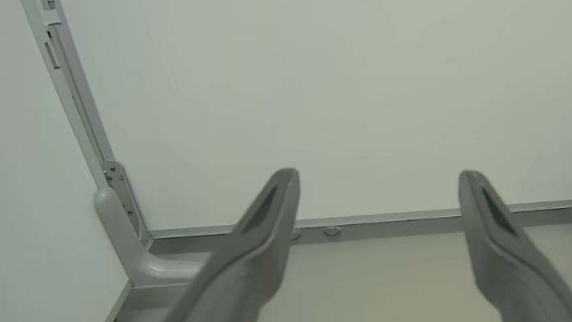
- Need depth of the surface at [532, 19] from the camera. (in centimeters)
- 57.1 cm
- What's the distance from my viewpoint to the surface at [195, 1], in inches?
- 24.1 in
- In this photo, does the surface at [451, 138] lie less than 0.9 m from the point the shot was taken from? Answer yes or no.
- Yes
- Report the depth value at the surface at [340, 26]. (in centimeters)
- 60.9 cm
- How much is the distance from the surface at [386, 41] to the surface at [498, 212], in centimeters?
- 57.7 cm
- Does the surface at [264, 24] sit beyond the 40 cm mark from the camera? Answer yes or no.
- Yes
